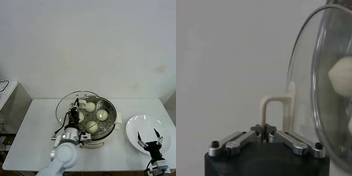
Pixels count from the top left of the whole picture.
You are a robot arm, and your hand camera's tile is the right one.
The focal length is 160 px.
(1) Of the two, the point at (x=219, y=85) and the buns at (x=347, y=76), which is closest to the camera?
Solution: The buns at (x=347, y=76)
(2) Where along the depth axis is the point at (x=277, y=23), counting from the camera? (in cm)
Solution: 50.5 centimeters
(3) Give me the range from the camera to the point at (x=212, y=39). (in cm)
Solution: 50.0 centimeters
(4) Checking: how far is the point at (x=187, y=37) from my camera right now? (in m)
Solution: 0.496 meters
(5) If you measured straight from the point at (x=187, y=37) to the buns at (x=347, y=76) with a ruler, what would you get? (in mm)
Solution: 473 millimeters
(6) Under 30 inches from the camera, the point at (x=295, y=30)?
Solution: Yes
